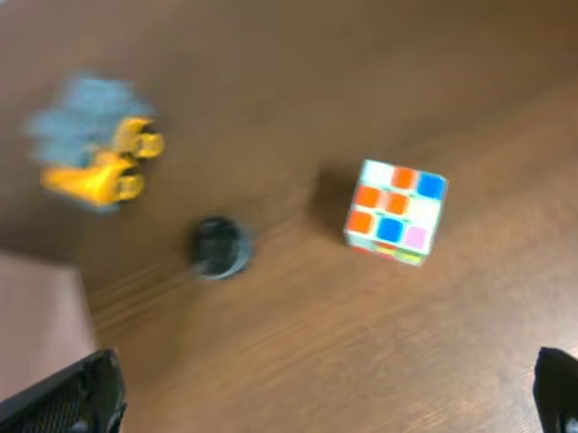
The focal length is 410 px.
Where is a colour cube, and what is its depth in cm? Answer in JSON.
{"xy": [397, 207], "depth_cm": 27.7}
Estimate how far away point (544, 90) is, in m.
0.343
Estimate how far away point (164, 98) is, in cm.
39.4
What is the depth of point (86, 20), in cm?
43.5
